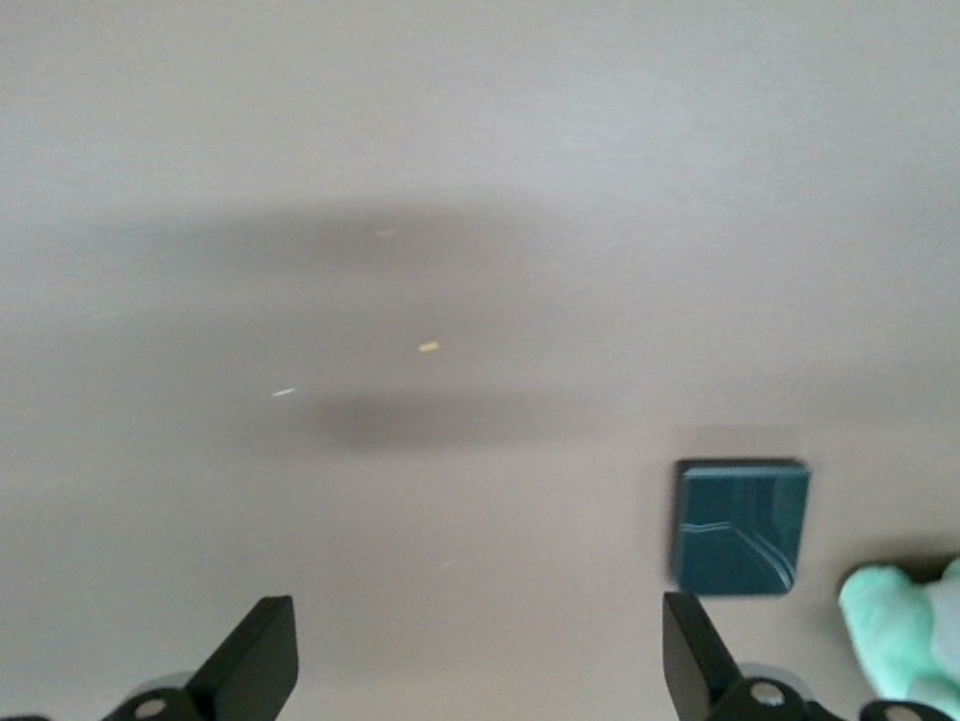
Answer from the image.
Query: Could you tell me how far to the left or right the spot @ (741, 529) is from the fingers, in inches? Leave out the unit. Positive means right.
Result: +5.5
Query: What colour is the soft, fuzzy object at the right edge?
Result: It is mint green, with a paler part.
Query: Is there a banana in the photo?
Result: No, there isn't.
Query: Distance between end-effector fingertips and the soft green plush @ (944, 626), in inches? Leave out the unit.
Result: 11.1
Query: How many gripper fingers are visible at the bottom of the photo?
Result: Two
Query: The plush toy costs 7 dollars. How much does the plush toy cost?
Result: The plush toy costs 7 dollars.
